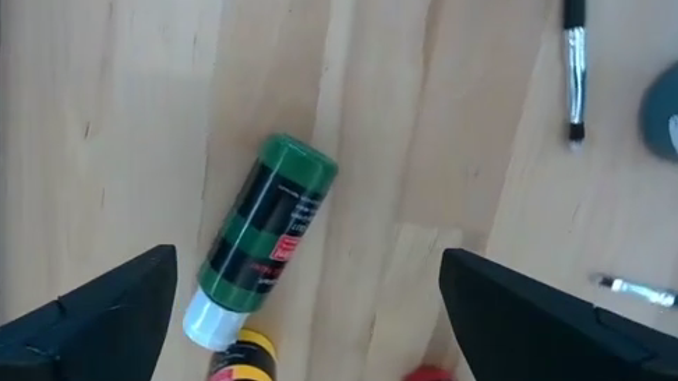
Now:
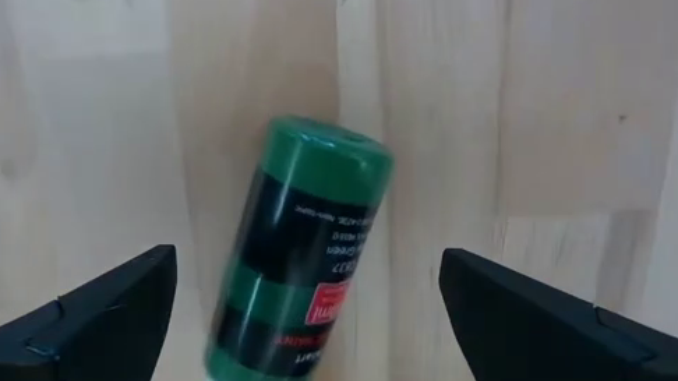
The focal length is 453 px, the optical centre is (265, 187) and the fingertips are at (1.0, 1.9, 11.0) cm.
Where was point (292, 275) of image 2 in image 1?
[267, 225]
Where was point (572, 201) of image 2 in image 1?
[441, 219]
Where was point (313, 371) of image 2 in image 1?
[268, 293]
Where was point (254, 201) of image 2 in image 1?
[253, 178]
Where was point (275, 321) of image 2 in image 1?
[251, 252]
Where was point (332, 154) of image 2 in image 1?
[304, 159]
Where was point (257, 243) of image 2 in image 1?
[249, 203]
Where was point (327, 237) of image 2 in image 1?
[292, 207]
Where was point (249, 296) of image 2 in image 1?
[238, 234]
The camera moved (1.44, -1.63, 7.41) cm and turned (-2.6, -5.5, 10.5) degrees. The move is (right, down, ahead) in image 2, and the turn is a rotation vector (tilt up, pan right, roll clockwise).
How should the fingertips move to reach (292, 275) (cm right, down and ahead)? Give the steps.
Same point in image 1: (267, 225)
Lens distortion: small
With the camera's turn undone = (267, 225) rotated by (2.6, 5.5, -10.5) degrees = (315, 200)
Parallax in y = 200 - 275 = -75 px
Pixels from centre = 200 - 187 = 13 px
Depth = (focal length · move down - pixels from centre · move ahead) / parallax = (453 · (-1.63) - 13 · 7.41) / (-75) = (-738.39 - 96.33) / (-75) = -834.72 / (-75) = 11.1 cm
Right of the camera = (x - centre x) · depth / focal length = (292 - 265) · 11.1 / 453 = 0.7 cm
Down from the camera = (y - centre y) · depth / focal length = (275 - 187) · 11.1 / 453 = 2.2 cm
From the fingertips = (right, down, depth) - fingertips = (0.7, 2.2, 11.1) - (1.0, 1.9, 11.0) = (-0.3, 0.3, 0.1) cm
Is that point where the fingertips would close? yes
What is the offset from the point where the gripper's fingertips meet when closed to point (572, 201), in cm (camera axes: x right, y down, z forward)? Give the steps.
Same point in image 1: (441, 219)
Lens distortion: small
With the camera's turn undone = (441, 219) rotated by (2.6, 5.5, -10.5) degrees = (494, 161)
Parallax in x = 494 - 572 = -78 px
Pixels from centre = 494 - 265 = 229 px
Depth = (focal length · move right - pixels from centre · move ahead) / parallax = (453 · 1.44 - 229 · 7.41) / (-78) = (652.32 - 1696.89) / (-78) = -1044.57 / (-78) = 13.4 cm
Right of the camera ≈ 9.2 cm
Down from the camera ≈ 0.4 cm
From the fingertips = (right, down, depth) - fingertips = (9.2, 0.4, 13.4) - (1.0, 1.9, 11.0) = (8.2, -1.5, 2.4) cm
Is that point where the fingertips would close? no
